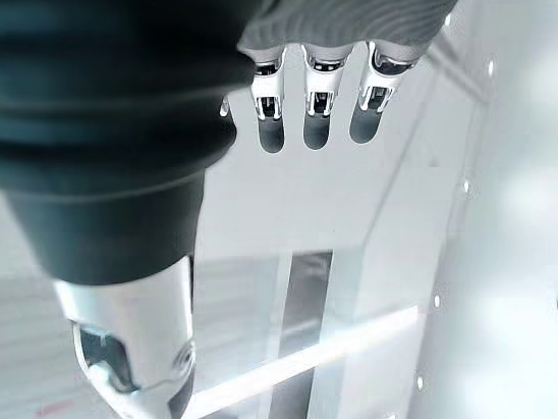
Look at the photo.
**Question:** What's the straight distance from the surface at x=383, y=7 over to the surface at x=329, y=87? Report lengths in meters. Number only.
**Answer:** 0.099

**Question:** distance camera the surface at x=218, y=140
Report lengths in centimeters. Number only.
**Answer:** 6.8

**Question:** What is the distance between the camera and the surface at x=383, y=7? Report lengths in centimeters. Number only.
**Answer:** 7.4

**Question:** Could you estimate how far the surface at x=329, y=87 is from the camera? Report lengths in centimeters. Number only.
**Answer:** 17.2

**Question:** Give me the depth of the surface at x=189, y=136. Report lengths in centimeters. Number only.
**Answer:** 6.2

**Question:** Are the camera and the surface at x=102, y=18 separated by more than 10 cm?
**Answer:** no

